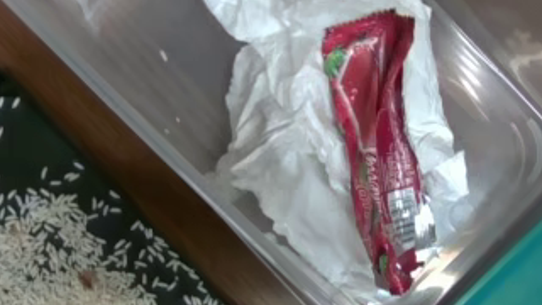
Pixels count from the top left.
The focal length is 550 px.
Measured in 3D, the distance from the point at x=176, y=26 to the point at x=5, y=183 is 130 millimetres.
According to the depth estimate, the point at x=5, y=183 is 314 millimetres from the camera.
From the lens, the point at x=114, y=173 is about 321 millimetres away.
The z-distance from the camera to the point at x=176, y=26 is 326 millimetres.
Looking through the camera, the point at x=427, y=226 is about 285 millimetres away.
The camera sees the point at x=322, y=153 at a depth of 274 millimetres.
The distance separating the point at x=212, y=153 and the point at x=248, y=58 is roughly 57 millimetres.
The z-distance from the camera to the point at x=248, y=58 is 309 millimetres.
